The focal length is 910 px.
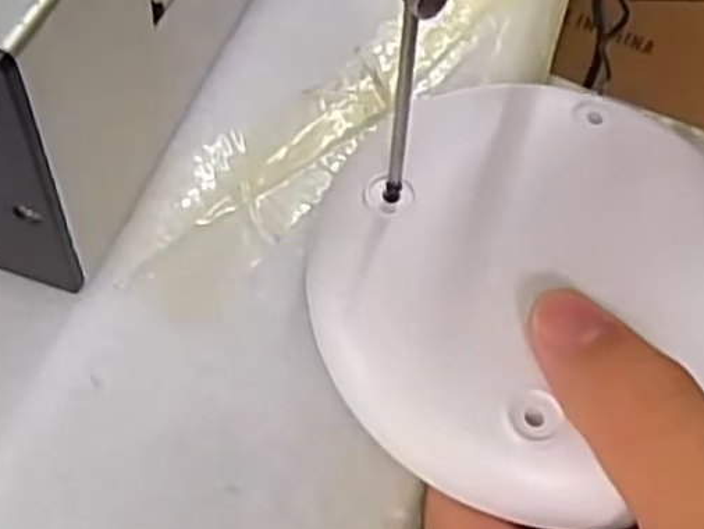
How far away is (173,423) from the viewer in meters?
0.19

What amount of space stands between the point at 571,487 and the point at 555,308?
3.5cm

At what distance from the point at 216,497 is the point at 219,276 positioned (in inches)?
2.01

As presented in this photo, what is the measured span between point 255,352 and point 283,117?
0.07 m

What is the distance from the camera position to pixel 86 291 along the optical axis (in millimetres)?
206

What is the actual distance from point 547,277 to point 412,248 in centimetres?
2.9

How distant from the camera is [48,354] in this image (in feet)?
0.65

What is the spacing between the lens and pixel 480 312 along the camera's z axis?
18.5 centimetres

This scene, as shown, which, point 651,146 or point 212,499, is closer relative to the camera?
point 212,499

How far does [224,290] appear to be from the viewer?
8.29 inches

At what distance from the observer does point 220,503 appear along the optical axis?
185 millimetres

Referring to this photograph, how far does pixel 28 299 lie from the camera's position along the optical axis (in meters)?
0.20

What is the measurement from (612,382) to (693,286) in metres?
0.04

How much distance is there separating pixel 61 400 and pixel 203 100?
0.09m

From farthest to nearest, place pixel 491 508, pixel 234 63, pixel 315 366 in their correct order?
pixel 234 63 > pixel 315 366 > pixel 491 508

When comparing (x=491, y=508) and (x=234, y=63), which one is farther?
(x=234, y=63)

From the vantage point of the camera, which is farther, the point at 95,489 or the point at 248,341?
the point at 248,341

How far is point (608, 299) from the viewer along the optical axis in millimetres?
192

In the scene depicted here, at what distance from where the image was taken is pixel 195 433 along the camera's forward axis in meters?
0.19

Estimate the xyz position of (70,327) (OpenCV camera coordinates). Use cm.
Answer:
(-6.1, 1.4, 20.2)

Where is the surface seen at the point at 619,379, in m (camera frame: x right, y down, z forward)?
(0.050, 0.021, 0.168)

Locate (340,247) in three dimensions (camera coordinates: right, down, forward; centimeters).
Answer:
(-0.3, -0.4, 20.0)

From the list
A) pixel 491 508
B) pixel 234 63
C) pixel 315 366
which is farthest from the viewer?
pixel 234 63
